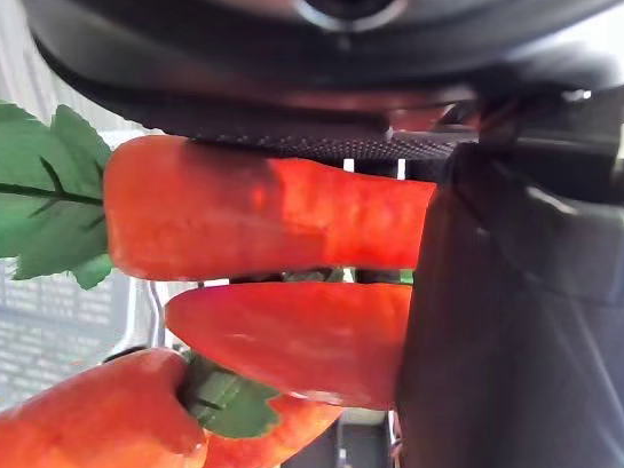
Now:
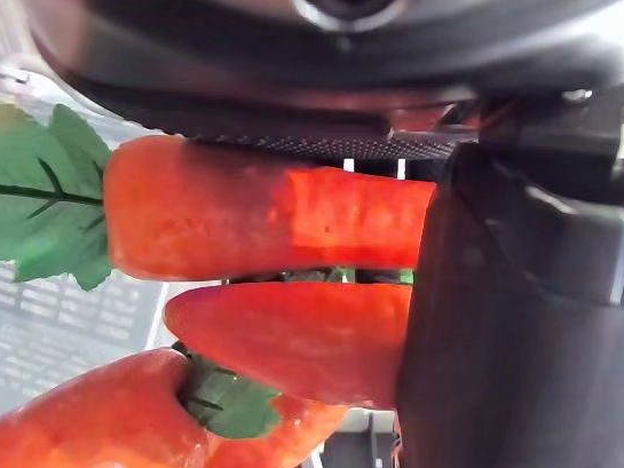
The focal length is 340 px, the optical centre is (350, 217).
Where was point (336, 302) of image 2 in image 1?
moved
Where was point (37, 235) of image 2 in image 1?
moved
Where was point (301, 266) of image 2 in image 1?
moved
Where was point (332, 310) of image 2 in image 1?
moved
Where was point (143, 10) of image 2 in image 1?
on the gripper
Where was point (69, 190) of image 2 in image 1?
moved
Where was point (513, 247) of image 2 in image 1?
on the gripper
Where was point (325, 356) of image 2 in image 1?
moved
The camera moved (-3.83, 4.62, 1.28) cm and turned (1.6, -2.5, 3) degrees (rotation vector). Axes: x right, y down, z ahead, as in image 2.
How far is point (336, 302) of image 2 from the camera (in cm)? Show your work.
In image 1: it moved, so can't triangulate
Estimated depth ≈ 8.6 cm
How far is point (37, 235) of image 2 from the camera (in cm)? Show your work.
In image 1: it moved, so can't triangulate
Estimated depth ≈ 8.3 cm
